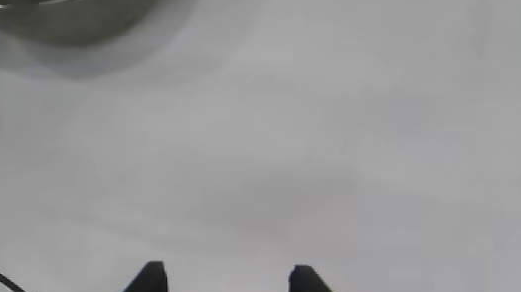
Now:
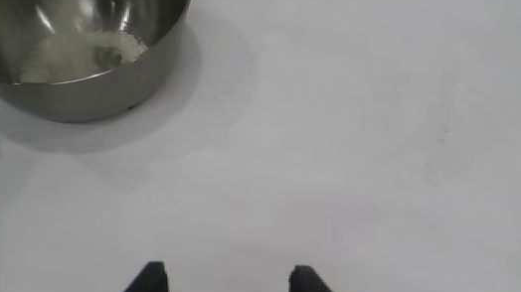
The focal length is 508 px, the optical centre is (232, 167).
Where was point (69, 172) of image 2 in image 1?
[68, 101]
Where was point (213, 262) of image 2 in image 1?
[229, 194]
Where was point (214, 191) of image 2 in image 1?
[226, 116]
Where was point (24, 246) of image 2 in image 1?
[30, 185]
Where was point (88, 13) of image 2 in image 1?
out of view
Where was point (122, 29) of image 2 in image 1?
out of view
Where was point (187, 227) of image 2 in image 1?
[199, 158]
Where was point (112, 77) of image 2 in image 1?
out of view
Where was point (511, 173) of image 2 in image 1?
out of view
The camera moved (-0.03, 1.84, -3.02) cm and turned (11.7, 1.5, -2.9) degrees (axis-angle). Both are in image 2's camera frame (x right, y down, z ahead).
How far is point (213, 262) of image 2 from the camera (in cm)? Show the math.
In image 1: (229, 194)
Lens distortion: small
Without the rotation = (229, 194) rotated by (-11.7, -1.5, 2.9) degrees = (211, 300)
Disparity in y = 300 − 262 = 38 px
Pixels from centre = 300 − 167 = 133 px
Depth = (focal length × move down − pixels from centre × move ahead) ÷ disparity = (508 × 1.84 − 133 × (-3.02)) ÷ 38 = (934.72 − (-401.66)) ÷ 38 = 1336.38 ÷ 38 = 35.2 cm
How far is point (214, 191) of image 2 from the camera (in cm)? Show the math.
In image 1: (226, 116)
Lens distortion: small
Without the rotation = (226, 116) rotated by (-11.7, -1.5, 2.9) degrees = (213, 219)
Disparity in y = 219 − 191 = 28 px
Pixels from centre = 219 − 167 = 52 px
Depth = (focal length × move down − pixels from centre × move ahead) ÷ disparity = (508 × 1.84 − 52 × (-3.02)) ÷ 28 = (934.72 − (-157.04)) ÷ 28 = 1091.76 ÷ 28 = 39.0 cm
